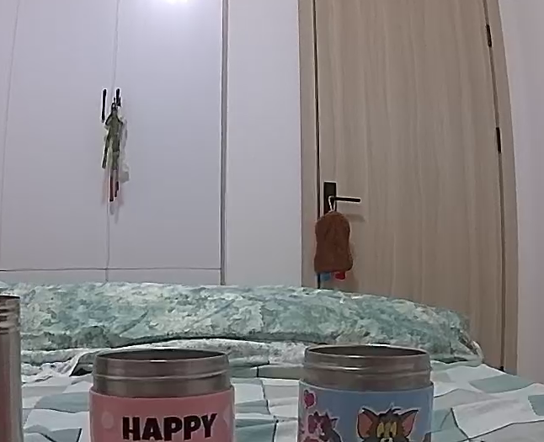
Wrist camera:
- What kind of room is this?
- A bedroom.
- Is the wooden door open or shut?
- The wooden door is shut.
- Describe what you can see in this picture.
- Two metal-rimmed containers, one pink and one blue with cartoon characters, stand in front of a bed with green and white bedding, with a white cupboard and a wooden door behind.
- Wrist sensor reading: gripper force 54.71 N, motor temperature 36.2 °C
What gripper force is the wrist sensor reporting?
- 54.71 N
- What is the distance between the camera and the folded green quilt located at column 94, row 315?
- 1.18 m.
